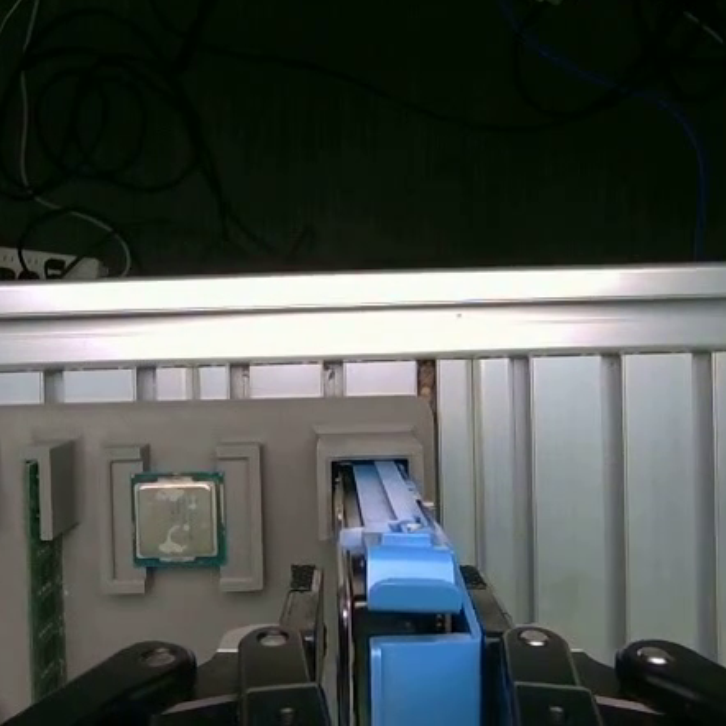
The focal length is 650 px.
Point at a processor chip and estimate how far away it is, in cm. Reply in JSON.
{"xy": [178, 518], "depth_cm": 25.6}
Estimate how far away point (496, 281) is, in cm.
27.8
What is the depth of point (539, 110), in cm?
112.0
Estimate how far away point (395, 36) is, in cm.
111.1
